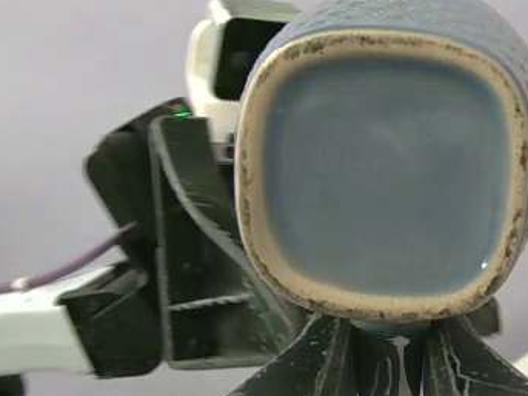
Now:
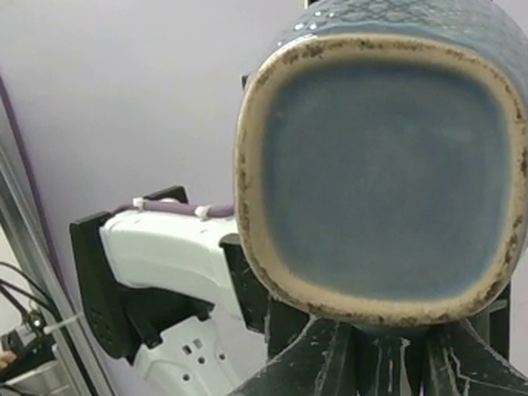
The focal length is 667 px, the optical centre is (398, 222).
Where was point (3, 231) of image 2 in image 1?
out of view
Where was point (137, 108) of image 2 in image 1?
out of view
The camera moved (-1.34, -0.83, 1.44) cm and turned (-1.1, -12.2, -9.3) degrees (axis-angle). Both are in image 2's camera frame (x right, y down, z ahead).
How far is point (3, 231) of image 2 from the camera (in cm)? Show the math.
In image 1: out of view, so can't triangulate
Depth by eye ≈ 78.2 cm
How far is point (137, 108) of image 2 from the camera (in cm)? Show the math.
In image 1: out of view, so can't triangulate
Depth by eye ≈ 79.2 cm
